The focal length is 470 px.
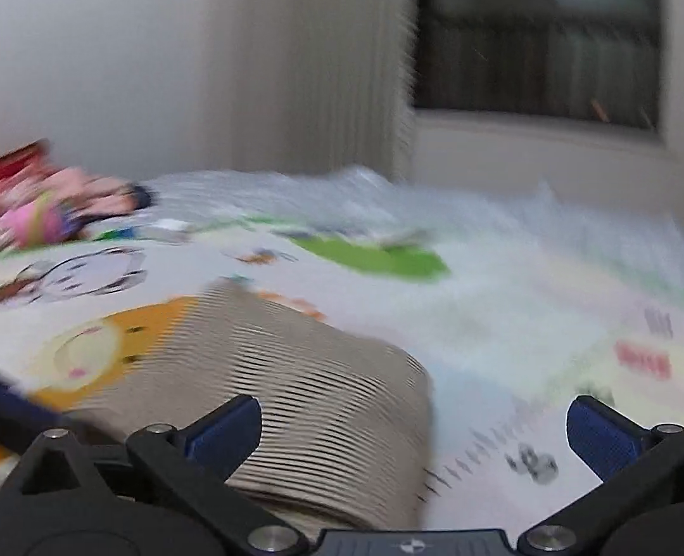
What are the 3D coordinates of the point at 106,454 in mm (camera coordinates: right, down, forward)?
(-47, 34, 79)

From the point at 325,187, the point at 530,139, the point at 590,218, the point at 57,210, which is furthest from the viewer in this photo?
the point at 530,139

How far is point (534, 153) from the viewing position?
6.460ft

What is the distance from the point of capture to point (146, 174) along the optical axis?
70.48 inches

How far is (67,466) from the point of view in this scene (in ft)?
0.235

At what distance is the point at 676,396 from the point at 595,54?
208.4cm

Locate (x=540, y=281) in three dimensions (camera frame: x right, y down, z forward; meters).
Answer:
(0.237, 0.004, 0.530)

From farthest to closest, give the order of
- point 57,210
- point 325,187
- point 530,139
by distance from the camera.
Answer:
point 530,139 → point 325,187 → point 57,210

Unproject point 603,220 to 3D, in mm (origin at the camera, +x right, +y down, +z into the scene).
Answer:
(618, -141, 993)

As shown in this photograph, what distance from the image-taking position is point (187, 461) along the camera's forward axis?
7.8cm

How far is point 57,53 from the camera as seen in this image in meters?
1.322

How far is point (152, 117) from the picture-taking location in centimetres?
176.0

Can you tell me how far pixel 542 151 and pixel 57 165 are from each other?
6.594 ft

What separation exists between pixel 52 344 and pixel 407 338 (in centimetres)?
33.4

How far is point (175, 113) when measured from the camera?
184.4cm

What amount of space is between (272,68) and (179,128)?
2.209 feet

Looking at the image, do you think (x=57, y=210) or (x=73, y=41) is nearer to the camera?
(x=57, y=210)

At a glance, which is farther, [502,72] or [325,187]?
[502,72]

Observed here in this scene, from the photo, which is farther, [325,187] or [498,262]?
[325,187]

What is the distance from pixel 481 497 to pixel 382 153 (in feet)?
7.149

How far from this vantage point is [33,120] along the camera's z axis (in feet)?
4.337

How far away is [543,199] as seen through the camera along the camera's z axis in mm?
1097

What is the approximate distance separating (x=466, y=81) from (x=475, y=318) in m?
2.057
